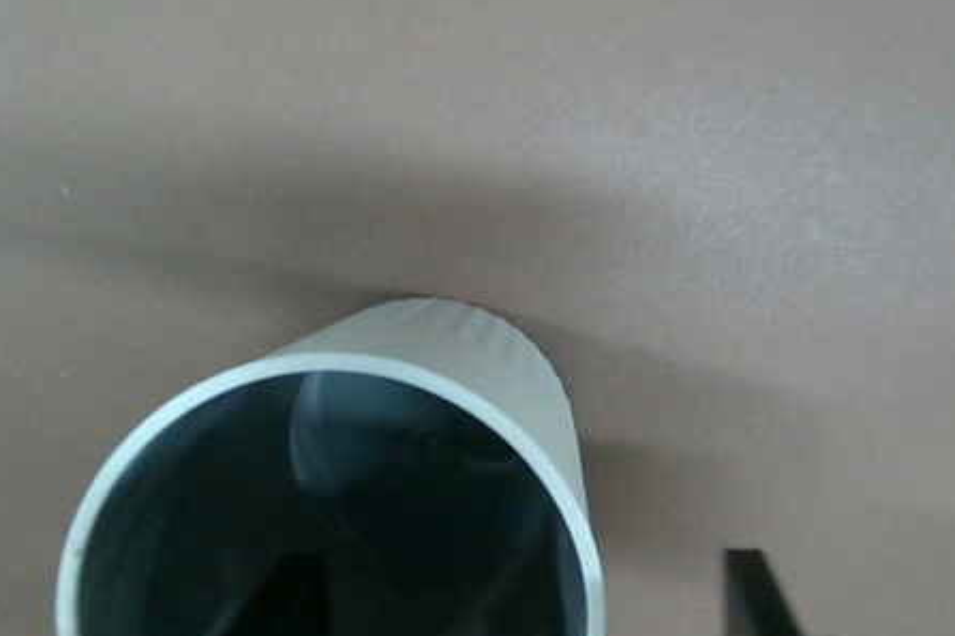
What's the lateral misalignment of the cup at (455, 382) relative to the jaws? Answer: To be in line with the cup at (455, 382), the fingertips should slide 9 mm left.
